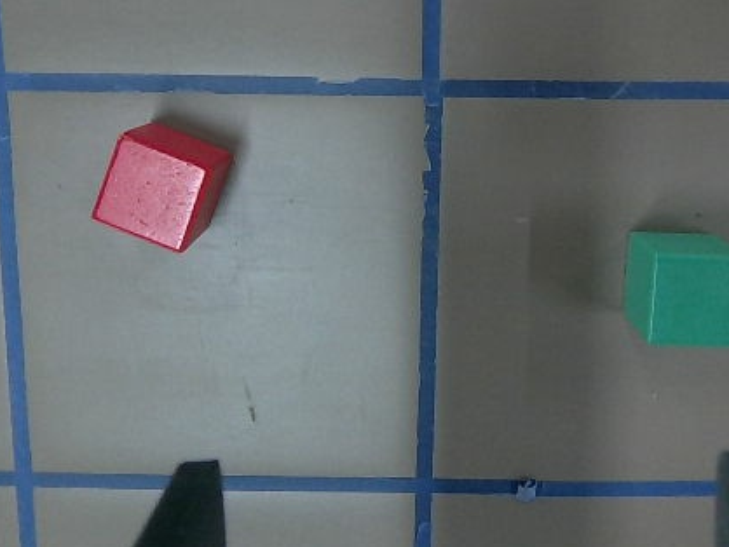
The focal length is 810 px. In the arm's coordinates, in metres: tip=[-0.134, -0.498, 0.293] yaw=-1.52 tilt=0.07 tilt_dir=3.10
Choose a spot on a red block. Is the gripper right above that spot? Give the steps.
Red block: at (164, 176)
Where the gripper would land: (426, 194)
Gap right in the picture ≈ -0.133 m
Gap up in the picture ≈ 0.019 m
Picture right, in the arm's axes = (cos(yaw), sin(yaw)) = (cos(-1.52), sin(-1.52)) = (0.051, -0.999)
Picture up, in the arm's axes = (-sin(yaw), cos(yaw)) = (0.999, 0.051)
Move = gap right × picture right + gap up × picture up = -0.133 × (0.051, -0.999) + 0.019 × (0.999, 0.051) = (0.012, 0.134) m
Goal = tip + move = (-0.134, -0.498) + (0.012, 0.134) = (-0.122, -0.364) m
Length of the move = √(0.012² + 0.134²) = 0.135 m
Lined up (within 0.02 m)? 0.135 ≥ 0.02, so no
